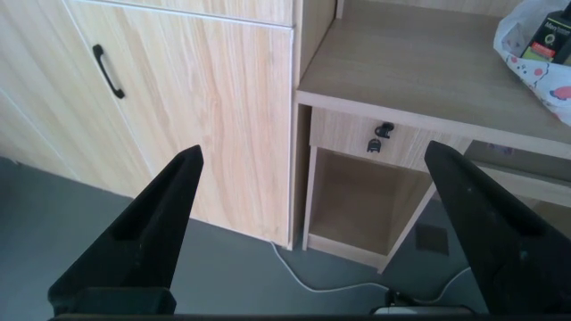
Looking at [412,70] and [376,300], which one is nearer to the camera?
[412,70]

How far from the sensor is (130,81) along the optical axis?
25.61 inches

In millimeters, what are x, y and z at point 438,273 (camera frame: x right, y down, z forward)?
(531, 360, 1001)

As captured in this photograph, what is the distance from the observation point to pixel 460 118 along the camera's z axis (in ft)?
1.603

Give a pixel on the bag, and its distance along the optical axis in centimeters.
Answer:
[539, 74], 47.5 centimeters

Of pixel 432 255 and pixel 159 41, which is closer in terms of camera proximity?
pixel 159 41

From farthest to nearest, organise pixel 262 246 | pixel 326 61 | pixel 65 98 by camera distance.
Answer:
1. pixel 262 246
2. pixel 65 98
3. pixel 326 61

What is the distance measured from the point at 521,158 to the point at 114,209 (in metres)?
1.320

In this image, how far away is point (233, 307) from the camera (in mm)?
963

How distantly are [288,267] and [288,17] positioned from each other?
82.9 centimetres

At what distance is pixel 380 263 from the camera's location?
980mm

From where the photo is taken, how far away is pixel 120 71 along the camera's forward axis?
637 mm

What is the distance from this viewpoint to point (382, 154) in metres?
0.598

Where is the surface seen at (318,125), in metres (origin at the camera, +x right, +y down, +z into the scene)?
(0.071, -0.088, 0.595)

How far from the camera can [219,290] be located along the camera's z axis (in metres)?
0.996

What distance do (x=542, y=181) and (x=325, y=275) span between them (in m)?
0.681

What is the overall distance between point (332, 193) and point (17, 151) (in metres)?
1.310

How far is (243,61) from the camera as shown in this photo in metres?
0.525
